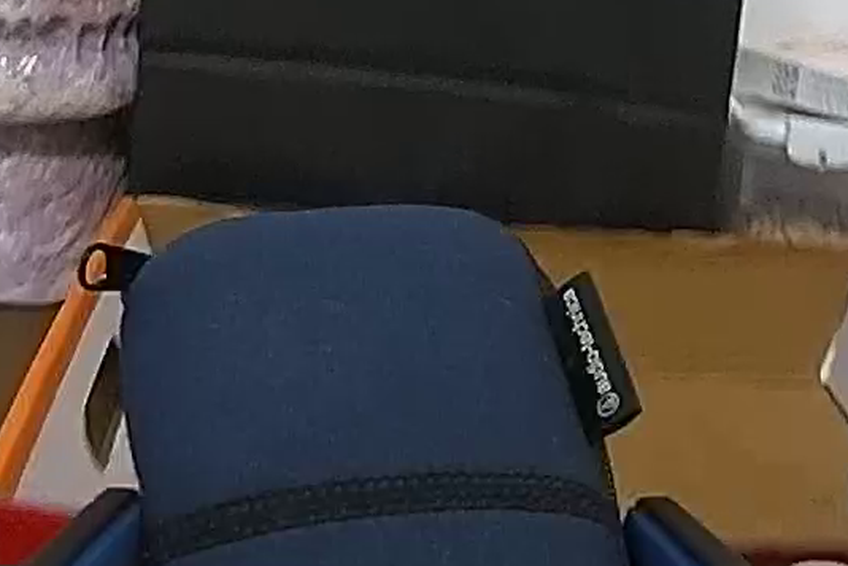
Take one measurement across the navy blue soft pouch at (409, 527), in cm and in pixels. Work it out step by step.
Real size ≈ 5.9 cm
Edges: (141, 533), (619, 523)
Apparent size = √((619 − 141)² + (533 − 523)²) = 478 px
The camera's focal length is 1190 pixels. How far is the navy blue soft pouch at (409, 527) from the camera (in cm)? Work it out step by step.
Distance from the camera = focal length × real size / apparent size = 1190 × 5.9 / 478 = 14.7 cm
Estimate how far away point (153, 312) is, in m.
0.171
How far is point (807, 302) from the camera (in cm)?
50.5
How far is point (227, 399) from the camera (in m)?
0.153
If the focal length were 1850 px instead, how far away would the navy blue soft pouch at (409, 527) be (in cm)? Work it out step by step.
Distance from the camera = focal length × real size / apparent size = 1850 × 5.9 / 478 = 22.8 cm
